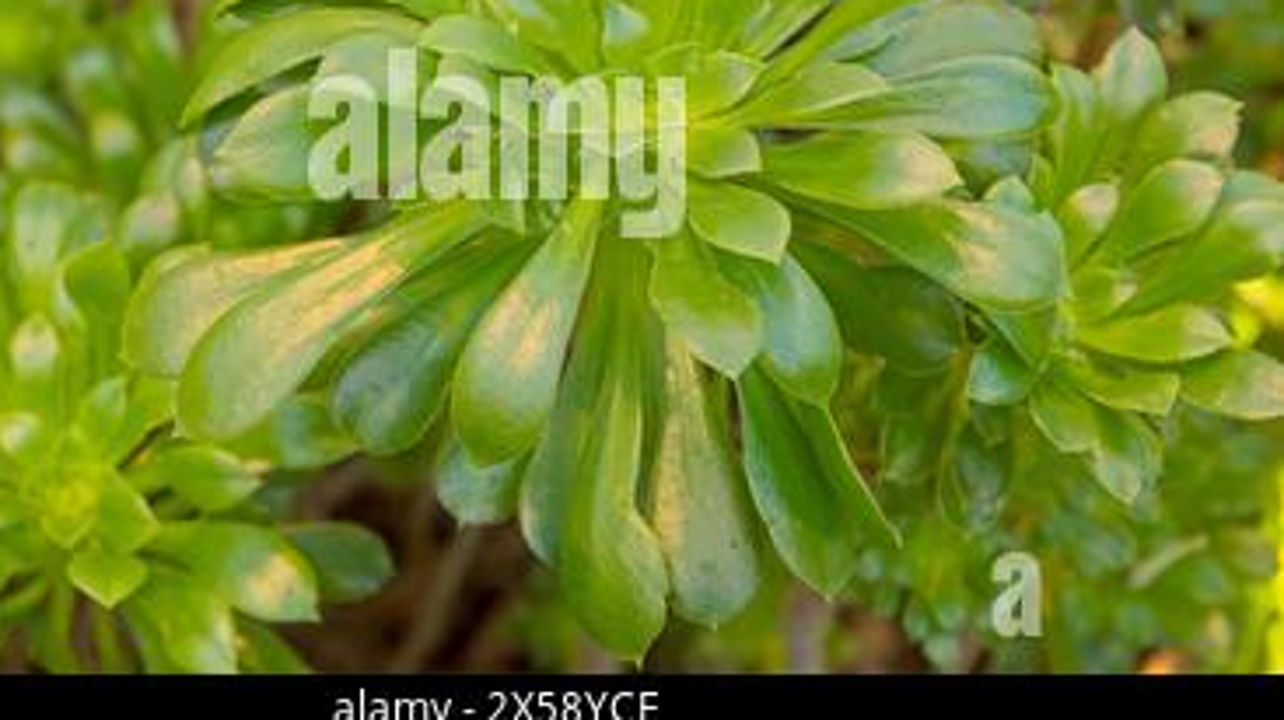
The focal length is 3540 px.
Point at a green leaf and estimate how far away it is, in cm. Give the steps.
Location: (610, 505)
Opposite edges: (614, 651), (617, 298)
Span in the image = sqrt((617 - 614)^2 + (651 - 298)^2) = 353 px
Actual span ≈ 7.1 cm
Depth = focal length * actual span / span in the image = 3540 * 7.1 / 353 = 71.2 cm
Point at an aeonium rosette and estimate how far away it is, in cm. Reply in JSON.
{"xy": [701, 113], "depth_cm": 72.8}
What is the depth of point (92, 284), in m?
0.80
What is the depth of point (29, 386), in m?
0.81
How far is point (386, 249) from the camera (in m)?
0.72
